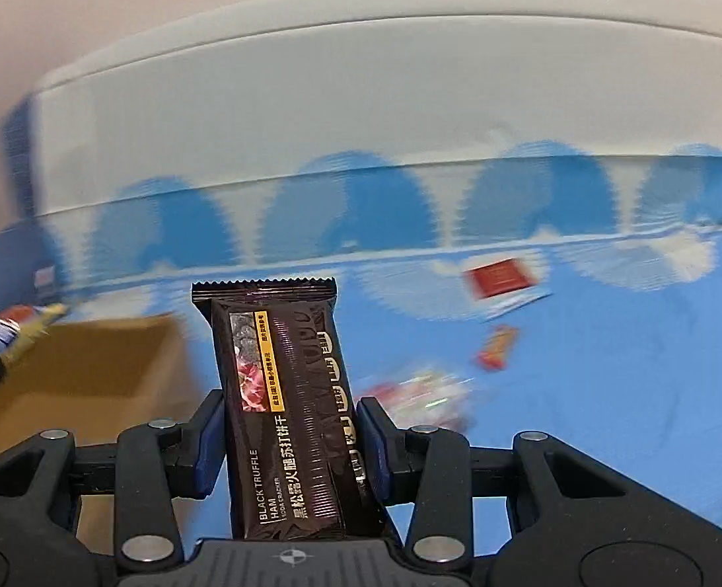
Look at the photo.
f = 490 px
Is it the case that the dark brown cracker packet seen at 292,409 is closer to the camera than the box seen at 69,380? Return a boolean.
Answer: true
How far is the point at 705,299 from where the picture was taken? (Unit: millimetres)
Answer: 524mm
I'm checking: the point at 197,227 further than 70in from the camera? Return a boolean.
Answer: false
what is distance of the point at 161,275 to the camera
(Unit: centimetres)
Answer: 76.9cm
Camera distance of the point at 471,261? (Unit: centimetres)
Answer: 69.8cm
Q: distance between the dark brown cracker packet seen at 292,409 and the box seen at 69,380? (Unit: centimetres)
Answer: 50.5cm
